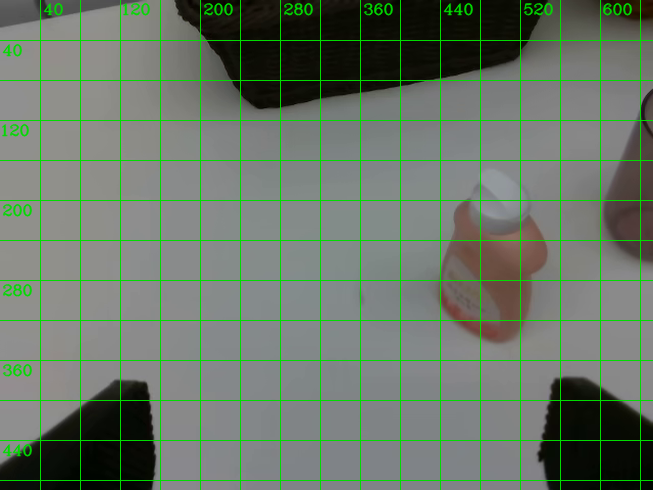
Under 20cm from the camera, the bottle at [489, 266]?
nope
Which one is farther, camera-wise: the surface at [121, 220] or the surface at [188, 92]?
surface at [188, 92]
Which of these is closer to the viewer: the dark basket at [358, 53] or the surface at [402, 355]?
surface at [402, 355]
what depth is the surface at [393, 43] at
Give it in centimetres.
46.2
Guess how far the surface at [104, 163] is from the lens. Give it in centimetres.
46.5
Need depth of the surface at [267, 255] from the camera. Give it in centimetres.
41.3
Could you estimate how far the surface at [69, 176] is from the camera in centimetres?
45.9
